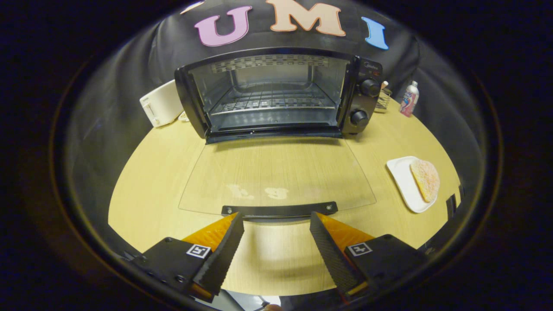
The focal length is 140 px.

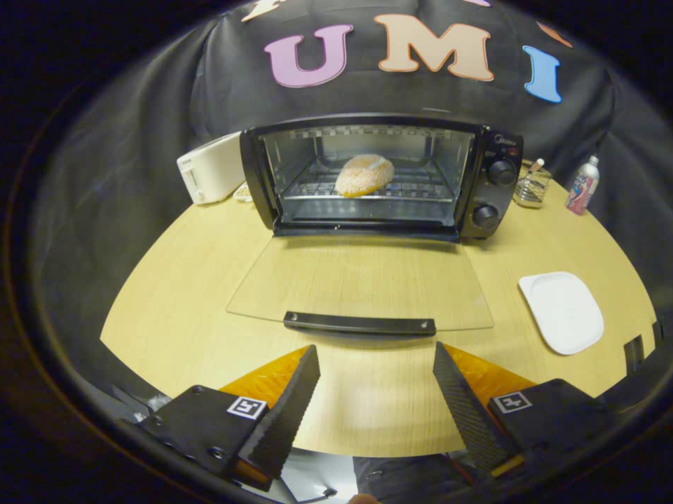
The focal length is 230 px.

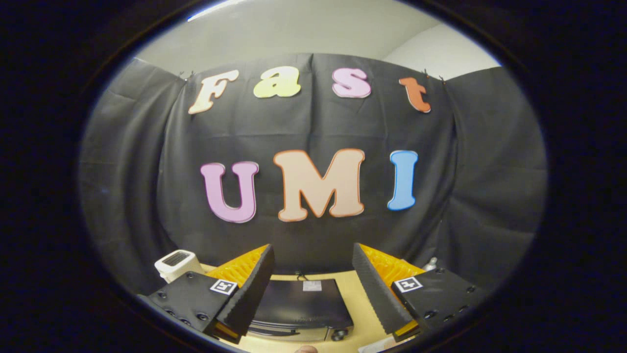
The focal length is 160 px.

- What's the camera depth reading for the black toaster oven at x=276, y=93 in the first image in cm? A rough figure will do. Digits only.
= 36
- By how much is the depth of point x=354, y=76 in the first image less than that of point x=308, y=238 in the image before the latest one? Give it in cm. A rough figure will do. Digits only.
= 20
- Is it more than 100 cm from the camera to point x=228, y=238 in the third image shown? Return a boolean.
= false
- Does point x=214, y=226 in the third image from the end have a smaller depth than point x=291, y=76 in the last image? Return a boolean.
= true
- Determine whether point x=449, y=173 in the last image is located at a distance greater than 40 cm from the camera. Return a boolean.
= true
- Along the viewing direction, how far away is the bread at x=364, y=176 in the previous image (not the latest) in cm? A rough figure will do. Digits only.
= 26
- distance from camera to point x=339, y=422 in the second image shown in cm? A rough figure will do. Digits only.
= 15
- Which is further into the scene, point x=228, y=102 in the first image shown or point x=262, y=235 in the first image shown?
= point x=228, y=102 in the first image shown
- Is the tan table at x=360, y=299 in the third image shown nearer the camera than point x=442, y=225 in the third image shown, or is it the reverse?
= tan table at x=360, y=299 in the third image shown
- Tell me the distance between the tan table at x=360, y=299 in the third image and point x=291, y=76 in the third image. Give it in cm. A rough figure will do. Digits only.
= 117
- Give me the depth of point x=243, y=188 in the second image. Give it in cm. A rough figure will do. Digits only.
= 49
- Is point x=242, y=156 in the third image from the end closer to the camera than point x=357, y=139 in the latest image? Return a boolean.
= true
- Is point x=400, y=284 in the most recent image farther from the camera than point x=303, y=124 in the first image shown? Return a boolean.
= false
